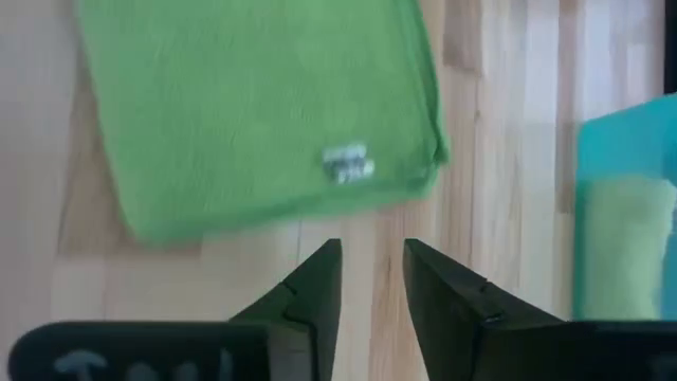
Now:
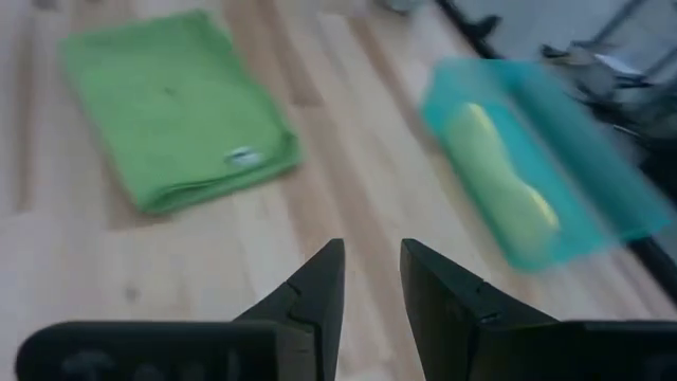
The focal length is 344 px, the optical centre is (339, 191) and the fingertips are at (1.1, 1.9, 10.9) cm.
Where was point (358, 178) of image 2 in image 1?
[477, 233]
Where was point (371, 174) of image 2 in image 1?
[494, 229]
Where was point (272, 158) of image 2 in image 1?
[392, 179]
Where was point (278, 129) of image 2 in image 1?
[423, 133]
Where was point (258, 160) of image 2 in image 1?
[371, 176]
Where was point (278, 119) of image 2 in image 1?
[435, 114]
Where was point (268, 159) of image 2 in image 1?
[385, 179]
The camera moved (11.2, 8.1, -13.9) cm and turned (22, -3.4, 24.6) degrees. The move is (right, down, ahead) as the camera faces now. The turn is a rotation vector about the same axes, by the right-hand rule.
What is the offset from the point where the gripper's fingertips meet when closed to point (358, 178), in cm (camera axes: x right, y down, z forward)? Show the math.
Match in image 1: (477, 233)
Lens distortion: small
Without the rotation = (477, 233) rotated by (-22, 3.4, -24.6) degrees = (551, 301)
Parallax in x = 551 − 358 = 193 px
Pixels from centre = 551 − 339 = 212 px
Depth = (focal length × move right − pixels from centre × move ahead) / parallax = (344 × 11.2 − 212 × (-13.9)) / 193 = (3852.8 − (-2946.8)) / 193 = 6799.6 / 193 = 35.2 cm
Right of the camera = (x − centre x) × depth / focal length = (358 − 339) × 35.2 / 344 = 1.9 cm
Down from the camera = (y − centre y) × depth / focal length = (178 − 191) × 35.2 / 344 = -1.3 cm
Offset = (right, down, depth) − fingertips = (1.9, -1.3, 35.2) − (1.1, 1.9, 10.9) = (0.8, -3.2, 24.3) cm
If I closed now, would that point be between the fingertips? no
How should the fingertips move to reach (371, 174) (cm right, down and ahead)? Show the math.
Match in image 1: (494, 229)
Lens distortion: small
Without the rotation = (494, 229) rotated by (-22, 3.4, -24.6) degrees = (565, 289)
Parallax in x = 565 − 371 = 194 px
Pixels from centre = 565 − 339 = 226 px
Depth = (focal length × move right − pixels from centre × move ahead) / parallax = (344 × 11.2 − 226 × (-13.9)) / 194 = (3852.8 − (-3141.4)) / 194 = 6994.2 / 194 = 36.1 cm
Right of the camera = (x − centre x) × depth / focal length = (371 − 339) × 36.1 / 344 = 3.4 cm
Down from the camera = (y − centre y) × depth / focal length = (174 − 191) × 36.1 / 344 = -1.8 cm
Offset = (right, down, depth) − fingertips = (3.4, -1.8, 36.1) − (1.1, 1.9, 10.9) = (2.3, -3.7, 25.2) cm
If I closed now, would that point be between the fingertips? no
